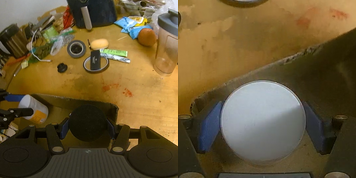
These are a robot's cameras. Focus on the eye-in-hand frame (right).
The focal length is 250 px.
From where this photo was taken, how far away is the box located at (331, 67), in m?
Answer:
~0.291 metres
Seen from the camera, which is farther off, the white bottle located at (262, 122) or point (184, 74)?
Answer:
point (184, 74)
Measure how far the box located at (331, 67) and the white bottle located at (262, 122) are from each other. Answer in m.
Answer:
~0.175 metres
